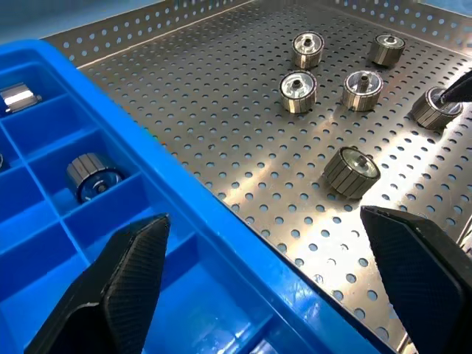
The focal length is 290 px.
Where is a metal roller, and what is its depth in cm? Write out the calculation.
Location: (351, 172)
Edge pixels: (334, 156), (368, 189)
Apparent size = sqrt((368 - 334)^2 + (189 - 156)^2) = 47 px
Real size: about 3.7 cm
Depth = focal length * real size / apparent size = 290 * 3.7 / 47 = 22.8 cm
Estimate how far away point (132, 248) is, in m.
0.074
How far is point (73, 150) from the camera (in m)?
0.199
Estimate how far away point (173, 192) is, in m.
0.147
